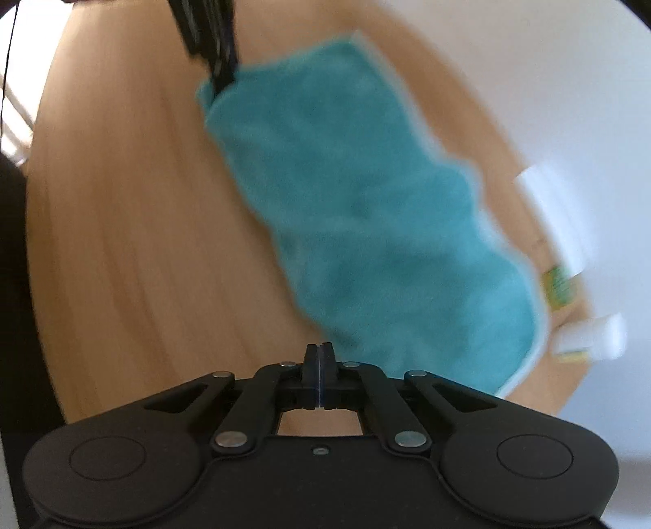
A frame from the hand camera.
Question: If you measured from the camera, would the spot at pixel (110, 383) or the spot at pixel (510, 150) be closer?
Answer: The spot at pixel (110, 383)

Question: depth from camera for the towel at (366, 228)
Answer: 179 mm

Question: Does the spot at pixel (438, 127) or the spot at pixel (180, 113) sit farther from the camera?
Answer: The spot at pixel (438, 127)

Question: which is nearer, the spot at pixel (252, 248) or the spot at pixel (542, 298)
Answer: The spot at pixel (252, 248)

